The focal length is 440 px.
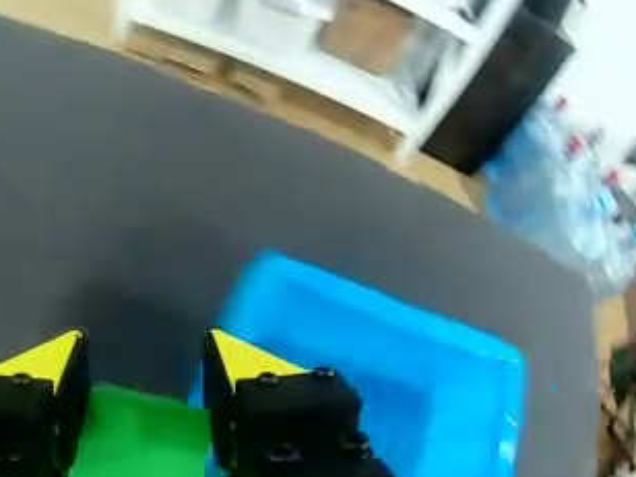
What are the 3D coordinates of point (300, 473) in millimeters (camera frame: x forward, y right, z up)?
(70, 0, -41)

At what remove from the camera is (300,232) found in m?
0.295

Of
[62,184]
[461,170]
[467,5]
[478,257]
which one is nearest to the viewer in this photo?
[62,184]

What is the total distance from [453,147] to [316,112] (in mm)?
527

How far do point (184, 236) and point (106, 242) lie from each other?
48 mm

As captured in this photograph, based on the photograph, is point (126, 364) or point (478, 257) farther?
point (478, 257)

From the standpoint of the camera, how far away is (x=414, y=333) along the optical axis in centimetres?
20.9

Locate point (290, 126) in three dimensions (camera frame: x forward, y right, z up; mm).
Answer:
(342, -21, 88)

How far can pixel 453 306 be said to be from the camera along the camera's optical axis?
0.323 m

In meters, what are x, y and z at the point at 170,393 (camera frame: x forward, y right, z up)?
(0.209, -0.071, -0.083)

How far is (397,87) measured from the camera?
58.35 inches

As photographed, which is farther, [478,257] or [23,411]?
[478,257]

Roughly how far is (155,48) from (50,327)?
138.5cm

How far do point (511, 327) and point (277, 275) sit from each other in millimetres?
251

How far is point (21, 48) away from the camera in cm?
27.1

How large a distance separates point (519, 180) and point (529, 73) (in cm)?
36.5

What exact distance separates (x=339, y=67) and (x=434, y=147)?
18.18 inches

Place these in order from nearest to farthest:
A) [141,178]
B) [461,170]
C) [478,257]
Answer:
1. [141,178]
2. [478,257]
3. [461,170]

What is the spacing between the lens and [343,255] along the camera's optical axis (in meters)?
0.301

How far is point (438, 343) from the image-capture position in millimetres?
214

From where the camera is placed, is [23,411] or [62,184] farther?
[62,184]

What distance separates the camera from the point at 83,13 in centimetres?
130.6

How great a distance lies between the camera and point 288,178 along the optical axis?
0.314 m
